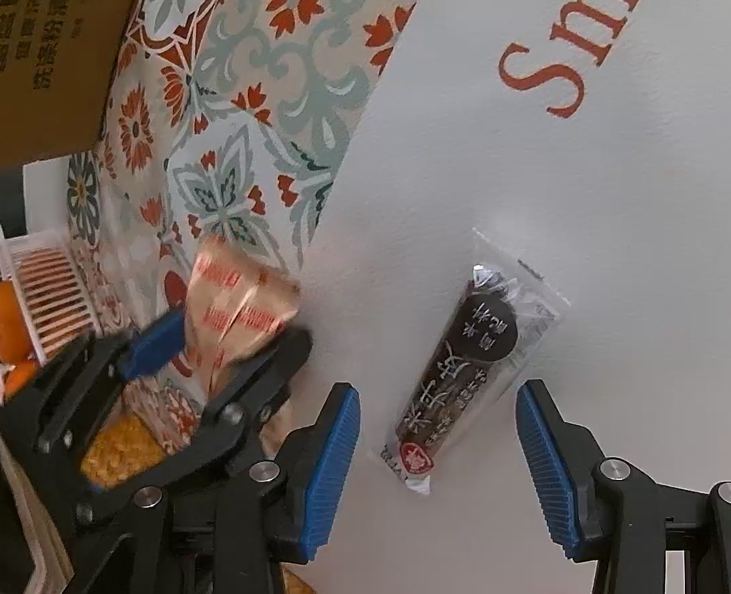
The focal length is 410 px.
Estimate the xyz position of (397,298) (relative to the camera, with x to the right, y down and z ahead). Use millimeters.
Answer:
(10, 1, 133)

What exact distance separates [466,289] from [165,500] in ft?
0.304

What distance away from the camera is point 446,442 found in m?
0.125

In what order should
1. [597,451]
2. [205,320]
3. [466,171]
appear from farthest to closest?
[205,320] > [466,171] > [597,451]

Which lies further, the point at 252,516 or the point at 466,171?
the point at 466,171

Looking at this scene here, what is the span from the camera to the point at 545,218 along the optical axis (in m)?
0.098

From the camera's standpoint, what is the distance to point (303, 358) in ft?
0.522

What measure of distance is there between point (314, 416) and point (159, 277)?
0.128m

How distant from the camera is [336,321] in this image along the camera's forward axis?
152 mm

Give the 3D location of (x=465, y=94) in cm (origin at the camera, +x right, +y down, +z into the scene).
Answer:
(2.5, -5.5, 9.9)

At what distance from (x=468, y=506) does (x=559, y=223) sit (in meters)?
0.120

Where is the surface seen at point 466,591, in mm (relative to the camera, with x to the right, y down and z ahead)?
(47, 161, 176)

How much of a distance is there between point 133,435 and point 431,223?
0.371 m

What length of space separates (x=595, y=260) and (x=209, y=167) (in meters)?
0.157

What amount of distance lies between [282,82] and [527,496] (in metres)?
0.176

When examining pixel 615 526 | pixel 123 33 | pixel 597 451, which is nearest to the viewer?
pixel 615 526

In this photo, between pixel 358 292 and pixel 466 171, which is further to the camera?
pixel 358 292

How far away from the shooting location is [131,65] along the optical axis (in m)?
0.188

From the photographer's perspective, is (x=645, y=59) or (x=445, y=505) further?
(x=445, y=505)

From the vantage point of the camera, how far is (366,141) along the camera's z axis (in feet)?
0.396

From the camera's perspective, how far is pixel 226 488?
77mm

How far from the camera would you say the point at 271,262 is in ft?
0.533

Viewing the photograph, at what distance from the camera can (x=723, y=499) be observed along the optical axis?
5.1 centimetres
